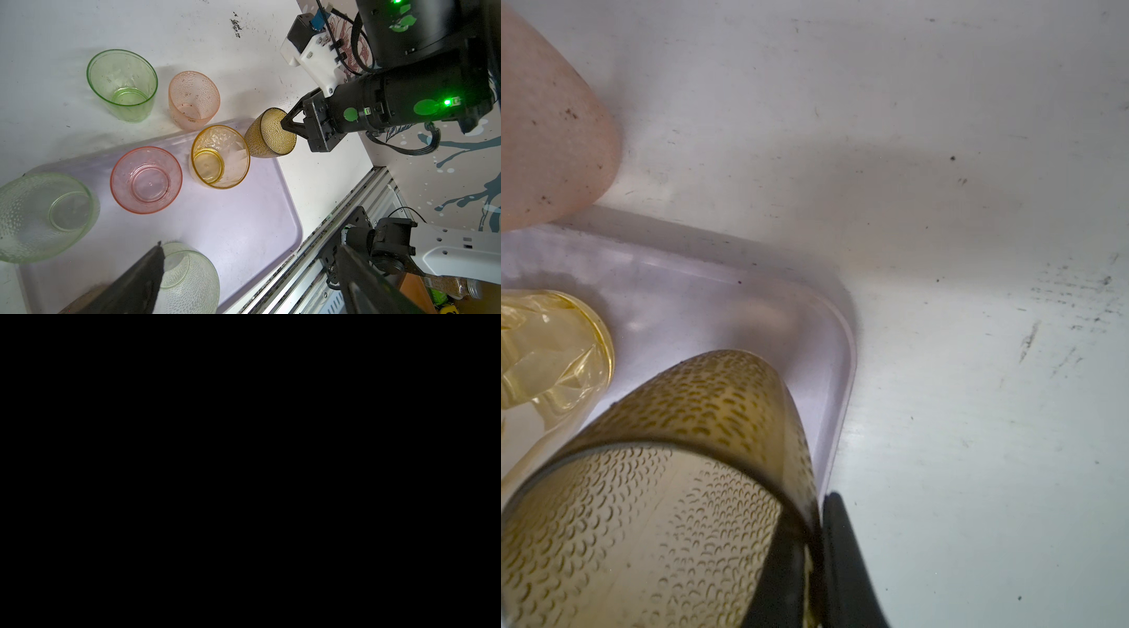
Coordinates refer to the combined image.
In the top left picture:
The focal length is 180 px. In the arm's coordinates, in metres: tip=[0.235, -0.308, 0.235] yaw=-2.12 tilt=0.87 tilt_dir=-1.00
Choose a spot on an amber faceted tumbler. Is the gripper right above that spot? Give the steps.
Amber faceted tumbler: pixel (219, 157)
Where the gripper would land: (183, 226)
Offset right in the image ≈ 0.051 m
Offset up in the image ≈ 0.110 m
Image right, in the arm's axes = (cos(yaw), sin(yaw)) = (cos(-2.12), sin(-2.12)) = (-0.522, -0.853)
Image up, in the arm's axes = (-sin(yaw), cos(yaw)) = (0.853, -0.522)
Move = offset right * image right + offset up * image up = 0.051 * (-0.522, -0.853) + 0.110 * (0.853, -0.522) = (0.067, -0.101) m
Goal = tip + move = (0.235, -0.308) + (0.067, -0.101) = (0.302, -0.409) m
Distance to move = sqrt(0.067^2 + (-0.101)^2) = 0.121 m
Lined up (within 0.02 m)? 0.121 >= 0.02, so no
